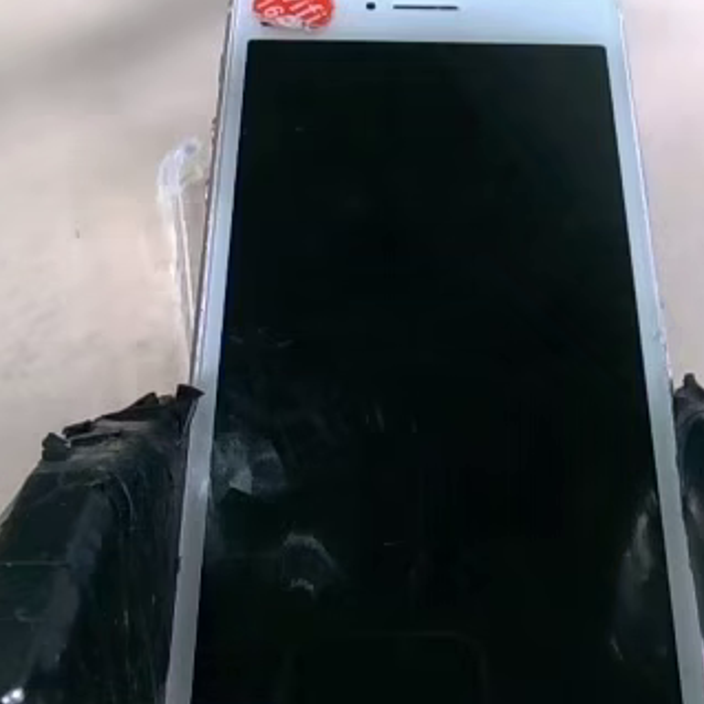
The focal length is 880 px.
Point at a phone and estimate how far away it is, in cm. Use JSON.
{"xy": [440, 676], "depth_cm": 8.6}
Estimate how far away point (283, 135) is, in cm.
11.4
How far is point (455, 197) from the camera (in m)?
0.110
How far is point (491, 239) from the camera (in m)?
0.107
